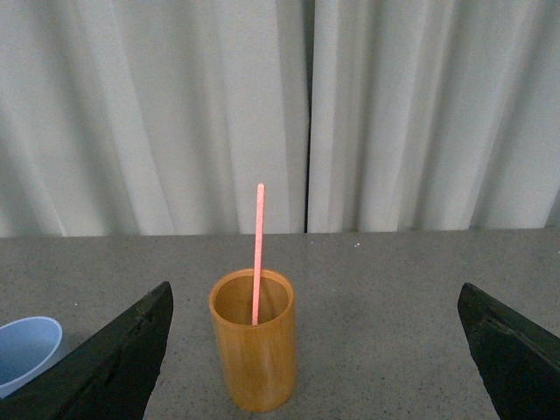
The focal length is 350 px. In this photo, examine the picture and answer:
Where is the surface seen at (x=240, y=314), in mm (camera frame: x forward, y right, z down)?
(378, -44, 109)

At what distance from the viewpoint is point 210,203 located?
662 mm

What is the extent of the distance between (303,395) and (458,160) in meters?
0.478

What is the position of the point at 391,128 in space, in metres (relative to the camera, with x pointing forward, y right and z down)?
(0.571, 0.182, -0.142)

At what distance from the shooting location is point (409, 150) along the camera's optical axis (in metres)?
0.591

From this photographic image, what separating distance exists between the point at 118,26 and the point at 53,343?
1.301ft

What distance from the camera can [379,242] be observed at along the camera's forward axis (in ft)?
2.069

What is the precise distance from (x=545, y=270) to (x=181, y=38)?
0.670 meters

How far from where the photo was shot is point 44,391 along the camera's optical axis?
6.1cm

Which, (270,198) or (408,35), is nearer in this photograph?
(408,35)

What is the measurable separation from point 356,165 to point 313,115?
0.141 metres

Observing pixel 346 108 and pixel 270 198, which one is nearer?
pixel 346 108

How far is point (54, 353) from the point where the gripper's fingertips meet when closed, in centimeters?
31.5

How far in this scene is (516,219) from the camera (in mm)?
666

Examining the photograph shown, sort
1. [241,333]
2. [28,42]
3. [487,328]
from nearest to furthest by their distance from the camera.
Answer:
[487,328] < [241,333] < [28,42]

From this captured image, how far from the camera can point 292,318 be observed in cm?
32.6

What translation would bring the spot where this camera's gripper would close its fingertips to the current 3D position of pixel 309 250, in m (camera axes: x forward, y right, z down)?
(0.512, 0.042, 0.041)

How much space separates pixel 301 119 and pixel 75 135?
377 millimetres

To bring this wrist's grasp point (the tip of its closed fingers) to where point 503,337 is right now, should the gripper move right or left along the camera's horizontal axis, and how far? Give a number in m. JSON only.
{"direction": "right", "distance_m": 0.045}

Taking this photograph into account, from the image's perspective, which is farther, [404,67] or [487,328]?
[404,67]

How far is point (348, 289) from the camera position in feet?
1.728

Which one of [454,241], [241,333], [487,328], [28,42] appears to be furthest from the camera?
[454,241]

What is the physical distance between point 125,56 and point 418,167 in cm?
51.8

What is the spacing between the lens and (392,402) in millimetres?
370

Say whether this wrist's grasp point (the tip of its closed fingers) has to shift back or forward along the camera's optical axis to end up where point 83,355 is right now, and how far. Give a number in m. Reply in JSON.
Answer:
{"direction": "back", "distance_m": 0.031}

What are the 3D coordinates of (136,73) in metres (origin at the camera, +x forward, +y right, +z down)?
(0.496, -0.208, -0.202)

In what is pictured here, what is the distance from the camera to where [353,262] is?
22.89 inches
